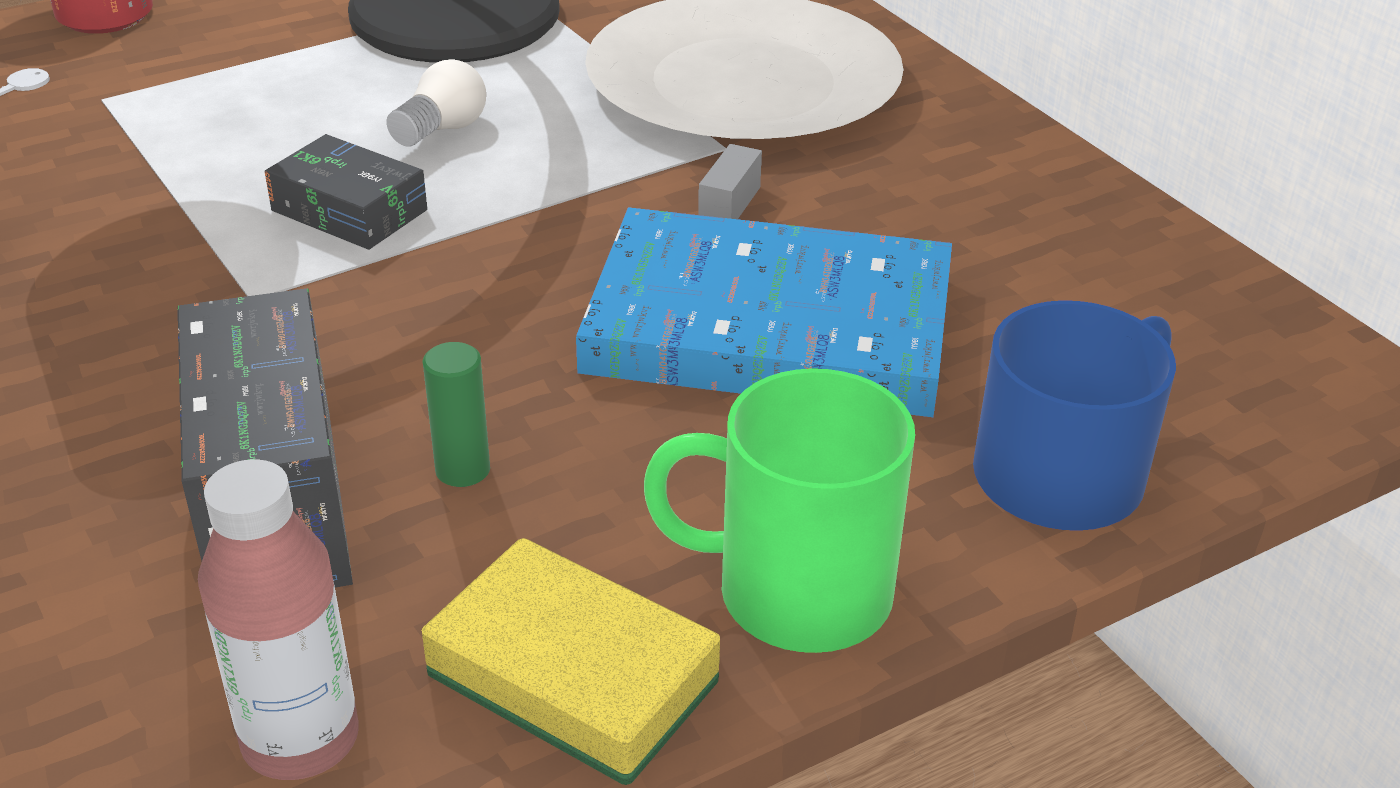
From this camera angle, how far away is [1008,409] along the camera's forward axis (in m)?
0.75

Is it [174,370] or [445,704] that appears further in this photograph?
[174,370]

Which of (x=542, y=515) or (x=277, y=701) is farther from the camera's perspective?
(x=542, y=515)

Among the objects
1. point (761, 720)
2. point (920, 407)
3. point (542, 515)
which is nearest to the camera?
point (761, 720)

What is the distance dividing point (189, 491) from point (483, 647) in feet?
0.47

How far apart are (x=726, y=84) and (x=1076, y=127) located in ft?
1.24

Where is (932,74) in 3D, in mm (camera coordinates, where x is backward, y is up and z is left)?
(-1146, 230, -168)

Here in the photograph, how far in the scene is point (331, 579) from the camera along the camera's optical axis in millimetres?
616

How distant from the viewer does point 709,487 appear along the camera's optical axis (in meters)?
0.80

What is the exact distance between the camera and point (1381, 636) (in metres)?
1.22

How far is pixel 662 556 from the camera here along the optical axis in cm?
75.6

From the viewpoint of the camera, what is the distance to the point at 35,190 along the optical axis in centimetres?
100.3

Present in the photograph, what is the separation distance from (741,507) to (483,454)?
6.50 inches

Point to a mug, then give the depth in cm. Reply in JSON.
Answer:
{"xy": [1066, 441], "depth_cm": 74.1}

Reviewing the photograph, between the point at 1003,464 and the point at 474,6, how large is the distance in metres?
0.60

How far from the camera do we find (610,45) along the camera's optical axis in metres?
1.14

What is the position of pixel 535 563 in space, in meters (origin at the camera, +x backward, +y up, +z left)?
(-0.709, -0.076, 0.073)

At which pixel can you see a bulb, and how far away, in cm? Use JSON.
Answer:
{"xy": [439, 102], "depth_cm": 103.2}

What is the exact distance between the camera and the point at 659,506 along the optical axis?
715 millimetres
